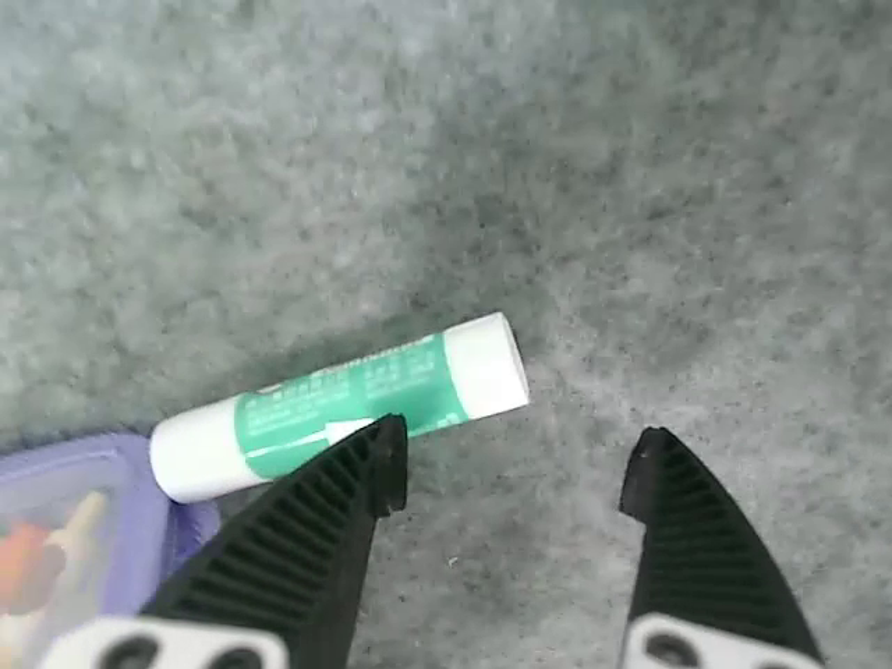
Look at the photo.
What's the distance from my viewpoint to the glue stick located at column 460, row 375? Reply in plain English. Depth: 4.8 inches.
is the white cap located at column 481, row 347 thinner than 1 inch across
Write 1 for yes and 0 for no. 1
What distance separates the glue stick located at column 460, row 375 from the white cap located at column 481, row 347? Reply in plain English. I'd say 0.3 inches.
